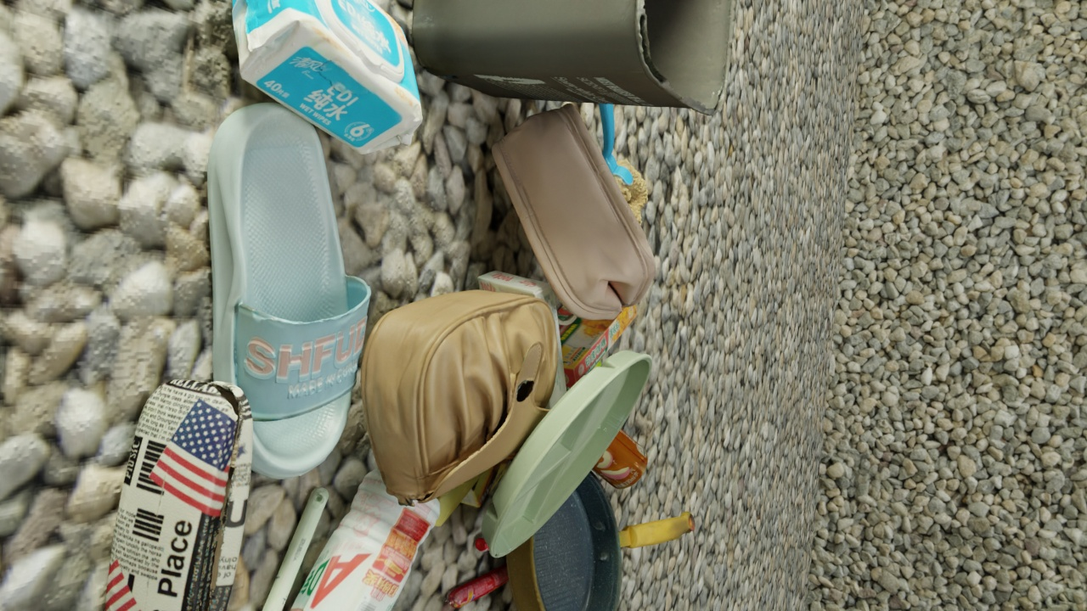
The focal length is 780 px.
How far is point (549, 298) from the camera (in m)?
0.738
